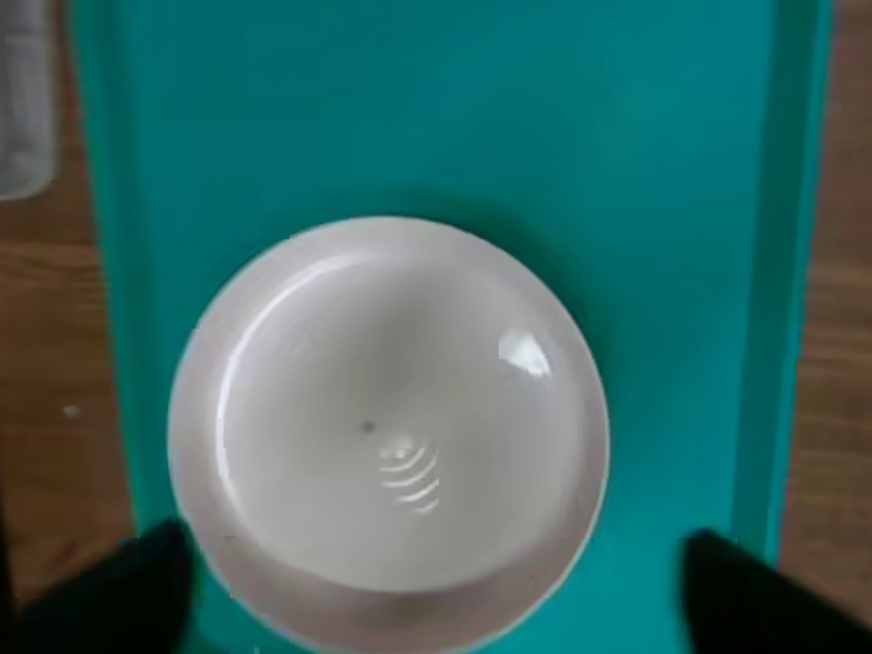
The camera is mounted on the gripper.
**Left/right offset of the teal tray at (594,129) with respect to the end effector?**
Right by 6.4 cm

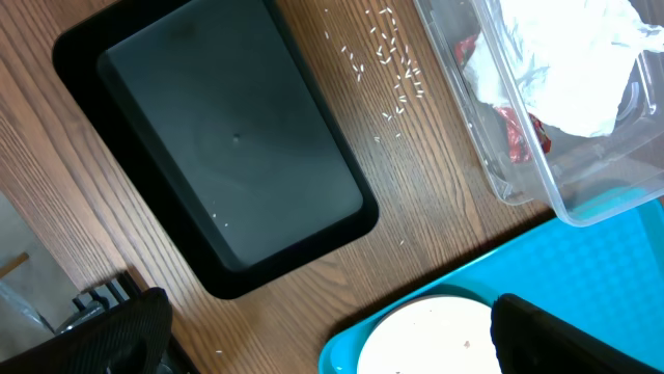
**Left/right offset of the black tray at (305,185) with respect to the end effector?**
Left by 2.9 cm

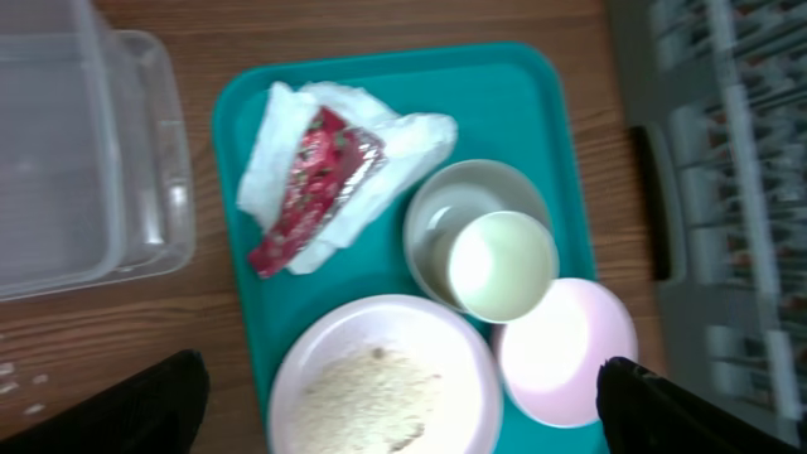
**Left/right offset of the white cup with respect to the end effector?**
Right by 6.2 cm

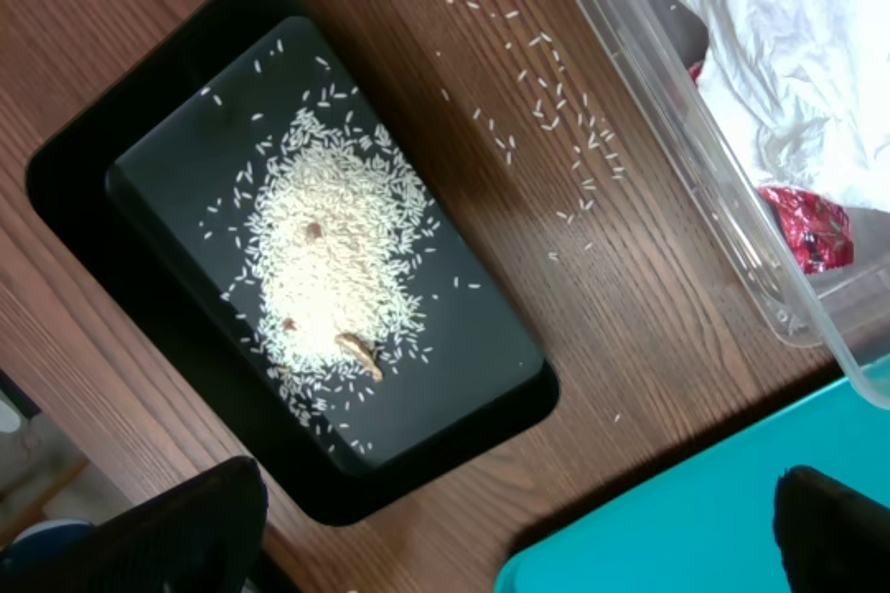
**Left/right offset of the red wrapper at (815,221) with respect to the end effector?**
Right by 15.5 cm

